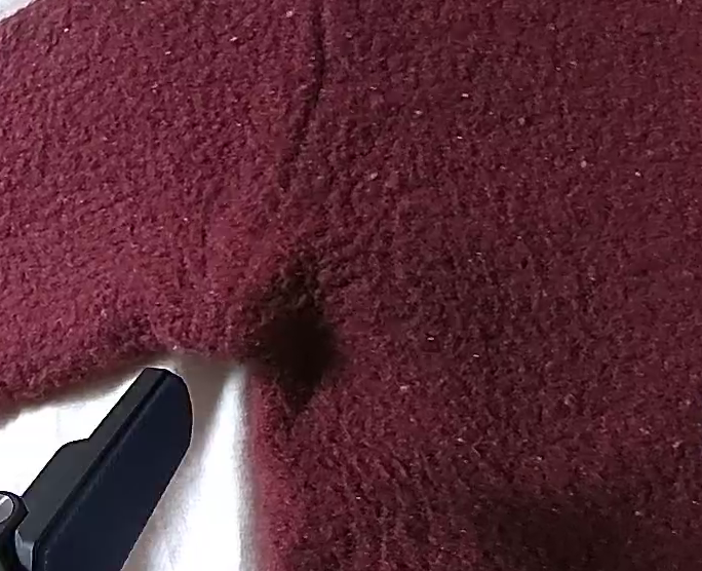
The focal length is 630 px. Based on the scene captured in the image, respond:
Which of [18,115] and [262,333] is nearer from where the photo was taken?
[262,333]

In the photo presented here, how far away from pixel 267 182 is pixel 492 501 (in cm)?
9.9

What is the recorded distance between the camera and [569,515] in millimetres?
139

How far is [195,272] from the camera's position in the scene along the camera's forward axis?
0.527ft

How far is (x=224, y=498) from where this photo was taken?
163 millimetres

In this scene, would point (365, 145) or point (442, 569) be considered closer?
point (442, 569)

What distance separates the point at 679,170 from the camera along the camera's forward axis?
0.498 ft

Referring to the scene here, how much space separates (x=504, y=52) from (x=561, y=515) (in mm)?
125

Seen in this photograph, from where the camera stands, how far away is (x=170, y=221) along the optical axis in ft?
0.561

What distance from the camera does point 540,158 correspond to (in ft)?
0.522

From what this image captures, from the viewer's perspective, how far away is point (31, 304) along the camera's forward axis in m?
0.176

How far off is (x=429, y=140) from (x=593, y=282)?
5.7cm

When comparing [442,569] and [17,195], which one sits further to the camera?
[17,195]

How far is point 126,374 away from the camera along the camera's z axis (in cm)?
17.1

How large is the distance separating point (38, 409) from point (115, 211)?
2.60 inches

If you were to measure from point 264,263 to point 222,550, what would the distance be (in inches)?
3.13

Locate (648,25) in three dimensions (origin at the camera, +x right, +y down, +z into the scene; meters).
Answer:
(0.087, -0.076, 0.161)

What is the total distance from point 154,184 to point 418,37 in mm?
88

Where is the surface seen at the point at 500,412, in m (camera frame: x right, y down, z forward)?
(0.035, 0.031, 0.147)

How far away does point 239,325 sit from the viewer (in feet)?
0.495

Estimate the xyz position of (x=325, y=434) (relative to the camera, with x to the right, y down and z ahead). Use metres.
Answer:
(-0.007, 0.037, 0.154)
